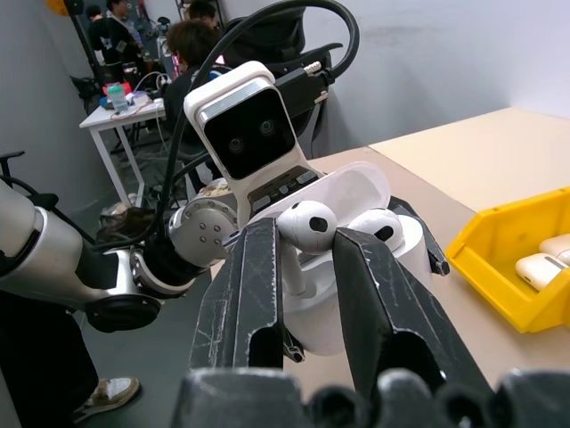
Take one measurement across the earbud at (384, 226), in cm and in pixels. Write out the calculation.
Physical span ≈ 1.5 cm
Edges: (361, 214), (403, 237)
Span in pixels = sqrt((403 - 361)^2 + (237 - 214)^2) = 48 px
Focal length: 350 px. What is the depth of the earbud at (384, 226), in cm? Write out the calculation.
Depth = focal length * physical span / span in pixels = 350 * 1.5 / 48 = 10.9 cm
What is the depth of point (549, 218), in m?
0.378
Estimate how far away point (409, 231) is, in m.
0.116
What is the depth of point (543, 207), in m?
0.371
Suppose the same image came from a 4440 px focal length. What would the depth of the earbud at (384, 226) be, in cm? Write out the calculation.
Depth = focal length * physical span / span in pixels = 4440 * 1.5 / 48 = 138.8 cm
